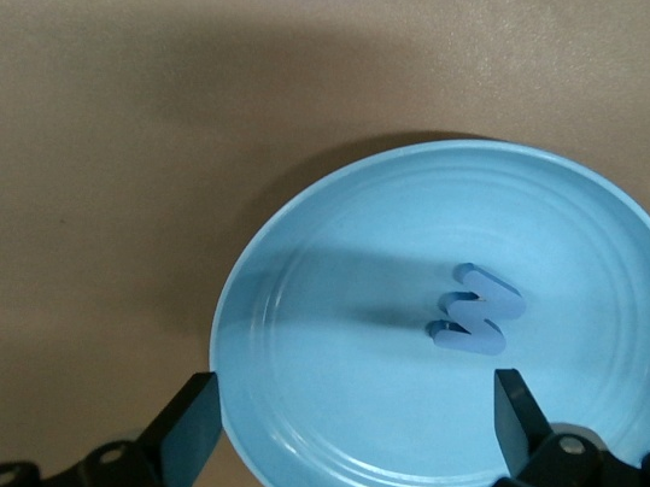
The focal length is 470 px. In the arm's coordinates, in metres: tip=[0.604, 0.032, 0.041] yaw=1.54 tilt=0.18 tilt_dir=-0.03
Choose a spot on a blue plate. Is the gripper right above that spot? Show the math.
Blue plate: at (344, 400)
Where the gripper would land: (362, 317)
Offset right in the image ≈ -0.010 m
Offset up in the image ≈ -0.044 m
Image right, in the arm's axes = (cos(yaw), sin(yaw)) = (cos(1.54), sin(1.54)) = (0.031, 1.000)
Image up, in the arm's axes = (-sin(yaw), cos(yaw)) = (-1.000, 0.031)
Move = offset right * image right + offset up * image up = -0.010 * (0.031, 1.000) + (-0.044) * (-1.000, 0.031) = (0.044, -0.011) m
Goal = tip + move = (0.604, 0.032) + (0.044, -0.011) = (0.648, 0.021) m
Length of the move = sqrt(0.044^2 + (-0.011)^2) = 0.045 m
Lined up (within 0.02 m)? 0.045 >= 0.02, so no
